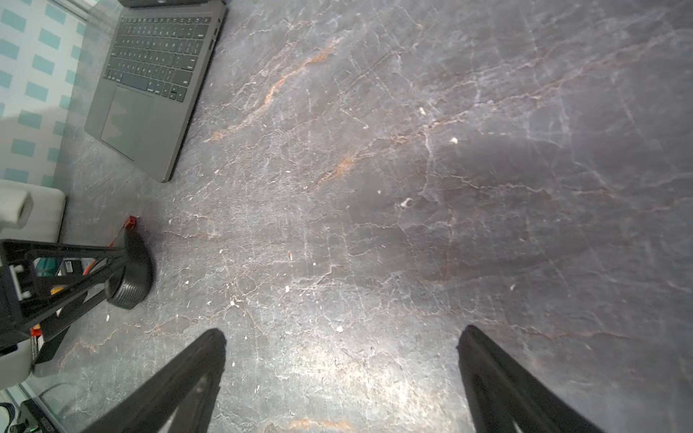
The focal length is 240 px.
Input: Is pixel (550, 223) more remote from the camera than pixel (225, 16)? True or false?
Output: False.
Input: Which is nearest the camera out of pixel (404, 32) and pixel (592, 250)?
Output: Pixel (592, 250).
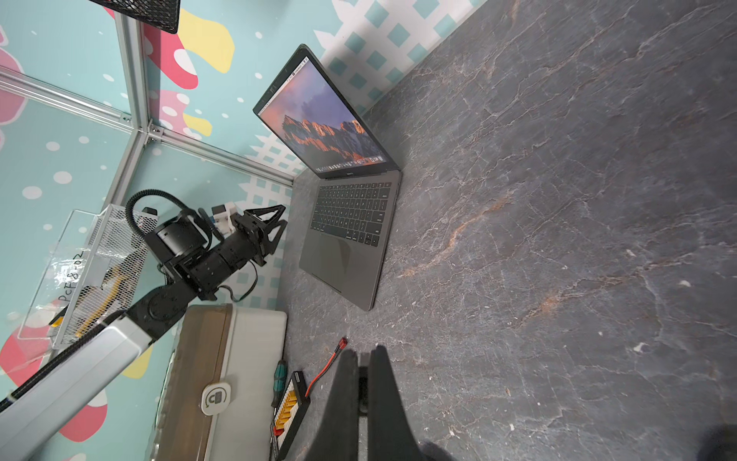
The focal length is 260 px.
Input: Is pixel (337, 385) more remote from the camera than pixel (78, 271)? True or false?
Output: False.
Input: Which is nearest the camera out of pixel (655, 75) and pixel (253, 188)?
Output: Pixel (655, 75).
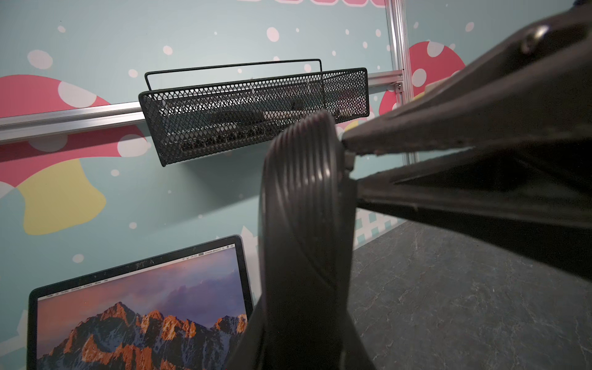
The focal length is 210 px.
Input: Is pixel (456, 65) more remote from the camera than pixel (223, 276)? True or false?
Output: True.
Input: Which is nearest the camera out of pixel (377, 19) and pixel (466, 326)?
Output: Pixel (466, 326).
